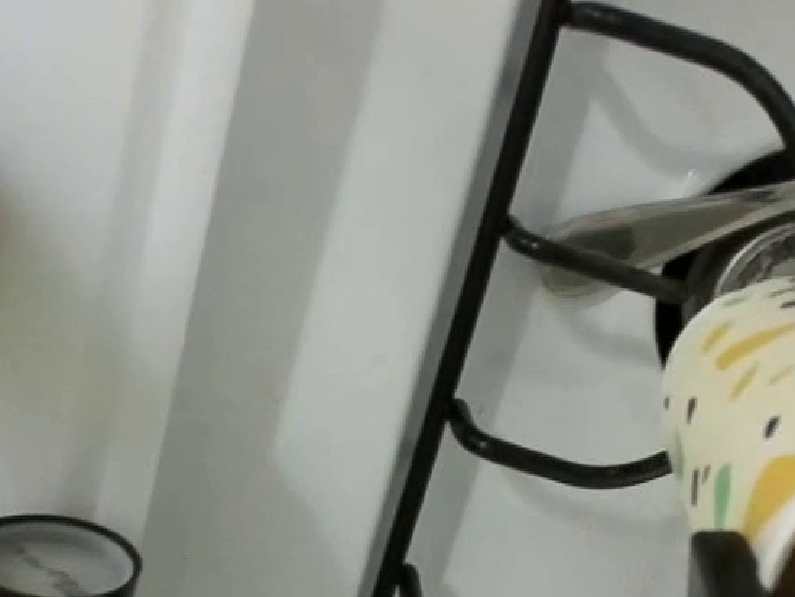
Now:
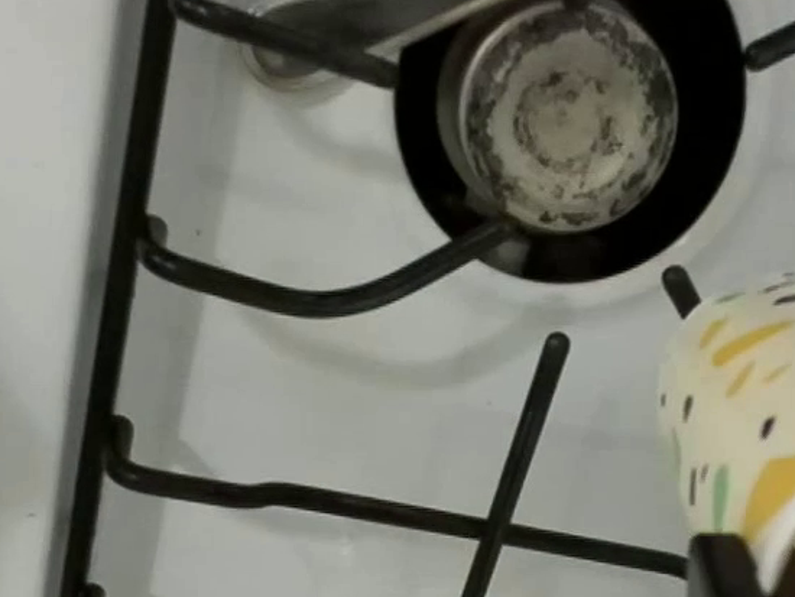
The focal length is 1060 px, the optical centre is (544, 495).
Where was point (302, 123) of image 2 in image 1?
[578, 321]
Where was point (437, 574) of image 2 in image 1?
out of view
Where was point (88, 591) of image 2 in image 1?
out of view
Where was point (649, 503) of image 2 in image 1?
out of view
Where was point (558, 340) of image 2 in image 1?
hidden
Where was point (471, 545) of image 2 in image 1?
out of view
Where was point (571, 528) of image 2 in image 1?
out of view
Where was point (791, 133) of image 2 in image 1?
out of view
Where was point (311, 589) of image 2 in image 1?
out of view
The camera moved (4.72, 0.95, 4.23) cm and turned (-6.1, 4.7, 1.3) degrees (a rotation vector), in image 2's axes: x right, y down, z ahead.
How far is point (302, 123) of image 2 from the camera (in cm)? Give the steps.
Match in image 1: (578, 321)
Lens distortion: small
Corrected for the turn = (578, 321) rotated by (6.1, -4.7, -1.3) degrees = (485, 203)
Parallax in x = 485 - 302 = 183 px
Pixels from centre = 485 - 544 = -59 px
Depth = (focal length * move right - pixels from centre * move ahead) / parallax = (1060 * 4.72 - (-59) * 4.23) / 183 = (5003.2 - (-249.57)) / 183 = 5252.77 / 183 = 28.7 cm
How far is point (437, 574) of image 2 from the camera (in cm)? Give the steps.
Match in image 1: out of view, so can't triangulate
Depth by eye ~ 34.9 cm
